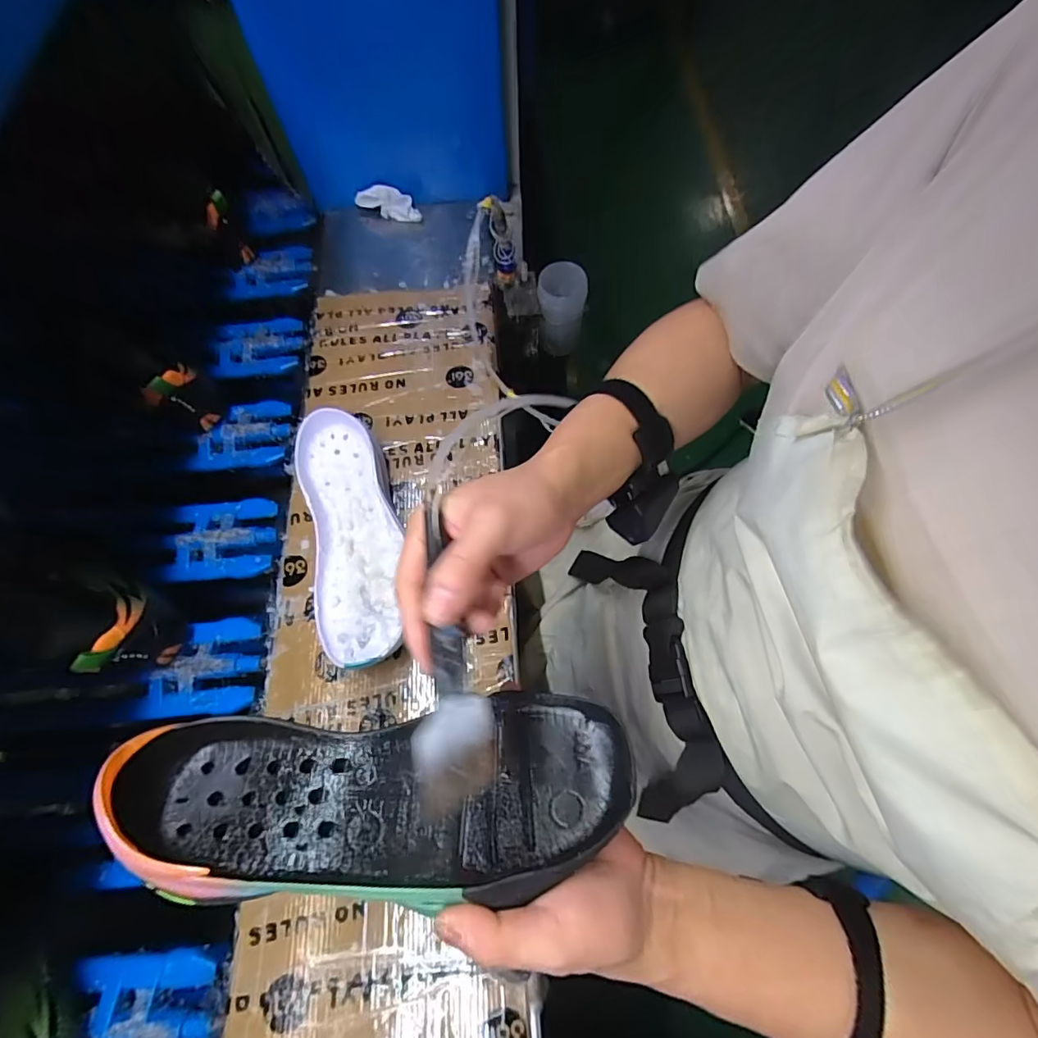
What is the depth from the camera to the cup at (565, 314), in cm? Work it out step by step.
Edge pixels: (561, 261), (561, 356)
Physical size across the line of sight ≈ 15.0 cm
Size in pixels = 356 - 261 = 95 px
Focal length ≈ 490 px
Depth = focal length * physical size / size in pixels = 490 * 15.0 / 95 = 77.4 cm
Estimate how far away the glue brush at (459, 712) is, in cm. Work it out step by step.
Edge pixels: (436, 494), (434, 821)
Physical size across the line of sight ≈ 16.6 cm
Size in pixels = sqrt((436 - 434)^2 + (821 - 494)^2) = 327 px
Depth = focal length * physical size / size in pixels = 490 * 16.6 / 327 = 24.9 cm
